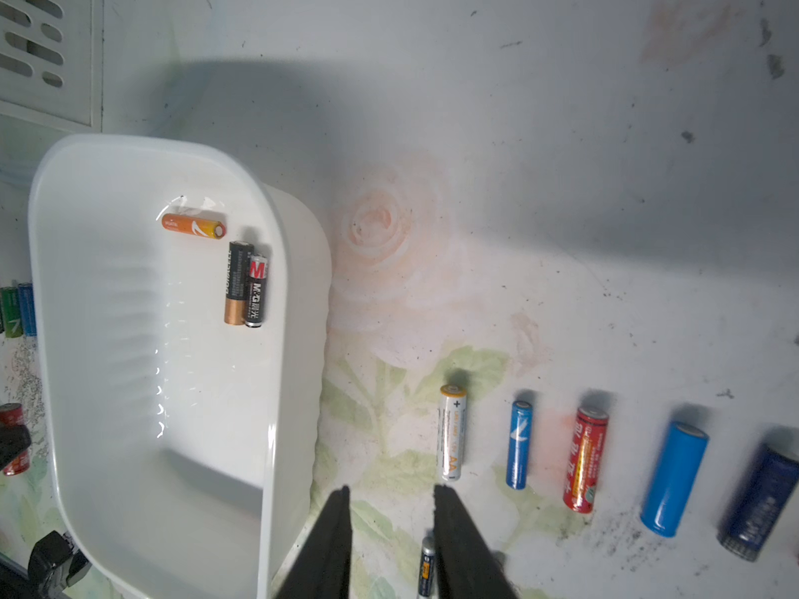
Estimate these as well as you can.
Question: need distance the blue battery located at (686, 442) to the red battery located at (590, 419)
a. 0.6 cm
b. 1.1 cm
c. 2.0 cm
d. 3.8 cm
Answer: d

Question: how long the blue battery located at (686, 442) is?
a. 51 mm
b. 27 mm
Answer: a

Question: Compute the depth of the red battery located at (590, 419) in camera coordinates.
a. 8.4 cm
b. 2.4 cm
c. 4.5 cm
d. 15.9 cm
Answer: d

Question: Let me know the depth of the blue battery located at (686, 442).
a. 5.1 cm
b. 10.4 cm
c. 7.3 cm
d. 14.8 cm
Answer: d

